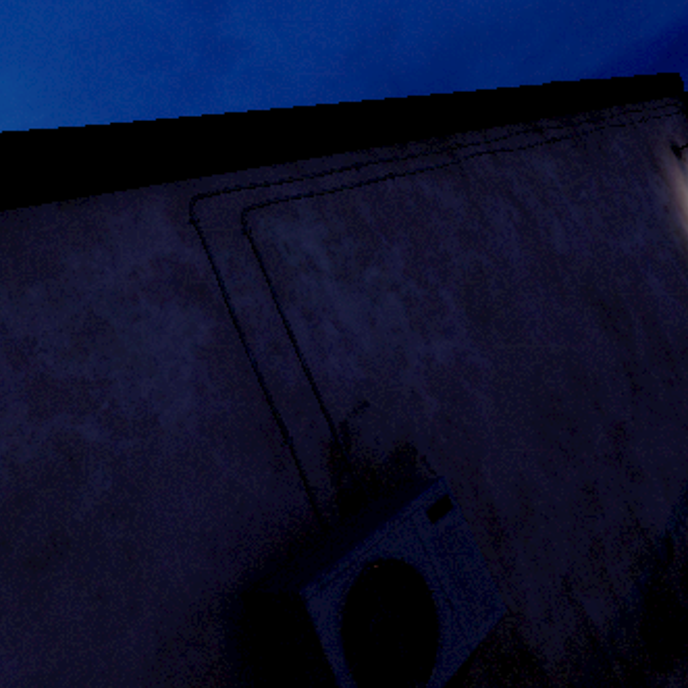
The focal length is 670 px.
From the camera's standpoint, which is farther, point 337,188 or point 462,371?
point 462,371

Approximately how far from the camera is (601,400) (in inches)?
170

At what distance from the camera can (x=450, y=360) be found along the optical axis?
3.56 m

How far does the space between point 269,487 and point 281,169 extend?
4.87 feet

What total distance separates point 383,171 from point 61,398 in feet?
6.96

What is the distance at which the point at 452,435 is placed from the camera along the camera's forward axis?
342cm

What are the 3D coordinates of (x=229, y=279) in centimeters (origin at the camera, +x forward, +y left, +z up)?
(286, 49, 29)

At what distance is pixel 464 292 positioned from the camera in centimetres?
380

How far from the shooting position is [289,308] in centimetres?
302

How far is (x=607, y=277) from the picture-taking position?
4850 millimetres

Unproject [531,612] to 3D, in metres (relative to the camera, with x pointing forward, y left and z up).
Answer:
(3.41, -0.89, -1.22)

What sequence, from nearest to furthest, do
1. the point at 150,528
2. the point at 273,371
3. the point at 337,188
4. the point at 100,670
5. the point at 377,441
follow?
the point at 100,670 → the point at 150,528 → the point at 273,371 → the point at 377,441 → the point at 337,188

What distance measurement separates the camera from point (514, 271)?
415cm

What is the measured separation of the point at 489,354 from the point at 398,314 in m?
0.67

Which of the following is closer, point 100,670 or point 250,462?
point 100,670

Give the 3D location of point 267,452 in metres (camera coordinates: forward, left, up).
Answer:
(2.77, 0.30, -0.40)

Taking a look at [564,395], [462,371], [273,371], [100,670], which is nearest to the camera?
[100,670]

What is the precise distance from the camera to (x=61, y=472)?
229cm

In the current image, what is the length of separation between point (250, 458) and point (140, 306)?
0.73m

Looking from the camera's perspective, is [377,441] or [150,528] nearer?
[150,528]

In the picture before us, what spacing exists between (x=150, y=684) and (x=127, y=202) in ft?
5.48

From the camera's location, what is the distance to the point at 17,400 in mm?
2256

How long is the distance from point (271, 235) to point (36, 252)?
1.03 metres
